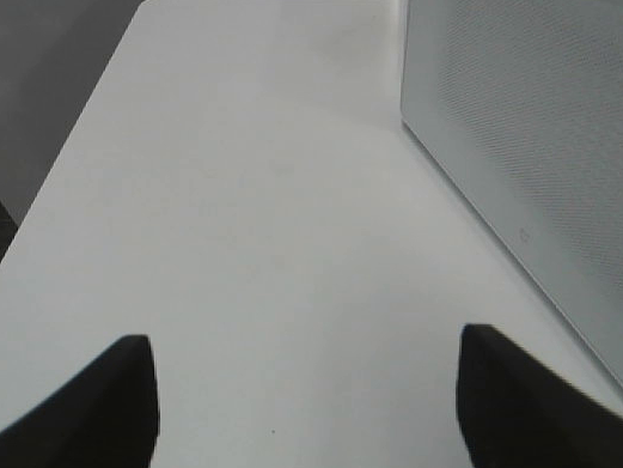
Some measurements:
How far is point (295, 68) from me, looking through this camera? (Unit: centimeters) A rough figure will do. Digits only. 62
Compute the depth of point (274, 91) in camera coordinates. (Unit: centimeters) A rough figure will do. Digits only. 60
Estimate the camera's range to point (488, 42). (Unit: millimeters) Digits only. 377
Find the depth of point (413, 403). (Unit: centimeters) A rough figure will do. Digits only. 38
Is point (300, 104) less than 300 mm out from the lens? No.
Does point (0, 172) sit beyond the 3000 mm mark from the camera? No.
